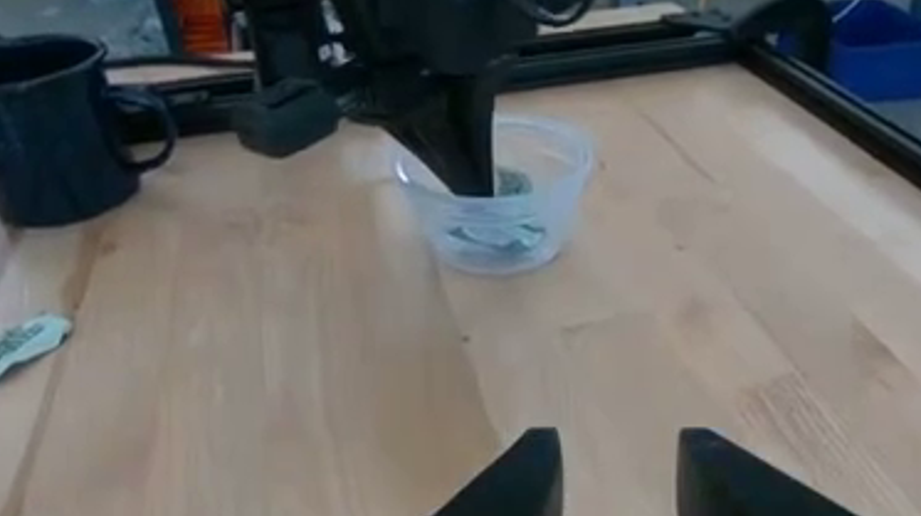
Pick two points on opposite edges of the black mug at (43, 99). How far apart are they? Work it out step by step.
Real span ≈ 12.1 cm
Edge pixels: (8, 41), (110, 207)
Apparent span = √((110 - 8)² + (207 - 41)²) = 195 px
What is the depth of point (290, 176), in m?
0.524
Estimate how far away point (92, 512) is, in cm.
30.4
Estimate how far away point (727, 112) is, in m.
0.589
